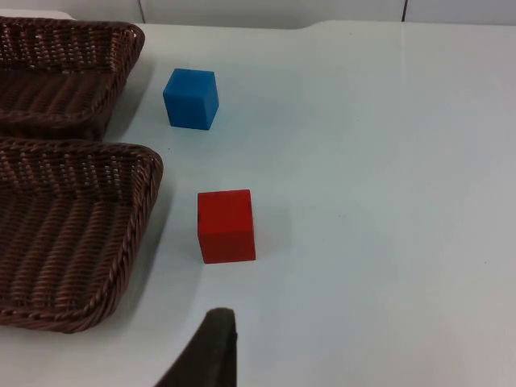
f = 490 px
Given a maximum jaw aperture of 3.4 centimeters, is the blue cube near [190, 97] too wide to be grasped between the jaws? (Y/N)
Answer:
Y
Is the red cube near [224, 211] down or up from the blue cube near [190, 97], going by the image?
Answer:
Down
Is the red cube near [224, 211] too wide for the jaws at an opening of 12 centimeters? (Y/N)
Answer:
N
